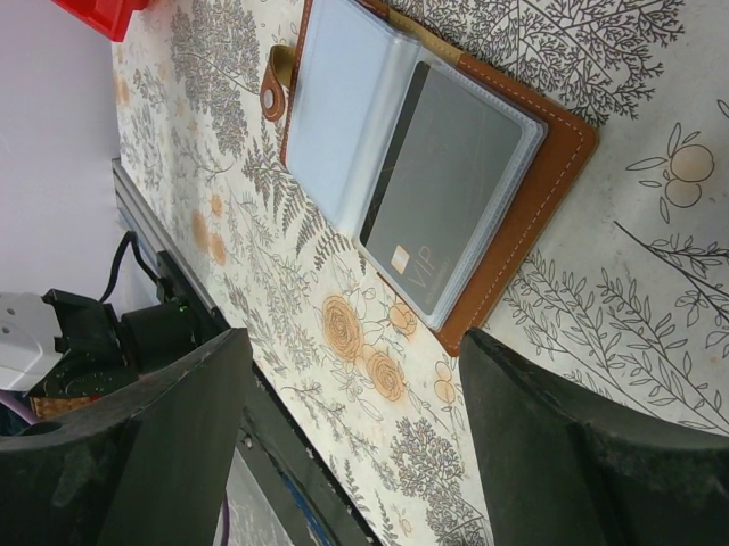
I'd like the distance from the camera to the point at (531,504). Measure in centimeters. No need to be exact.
That's 9 cm.
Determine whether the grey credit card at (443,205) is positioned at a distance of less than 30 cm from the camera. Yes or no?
Yes
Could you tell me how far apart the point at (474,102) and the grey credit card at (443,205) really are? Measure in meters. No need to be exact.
That's roughly 0.04 m.
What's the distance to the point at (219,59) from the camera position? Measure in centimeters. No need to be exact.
Maybe 33 cm.
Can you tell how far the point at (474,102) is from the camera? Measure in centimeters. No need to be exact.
Maybe 17 cm.
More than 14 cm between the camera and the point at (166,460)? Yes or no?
No
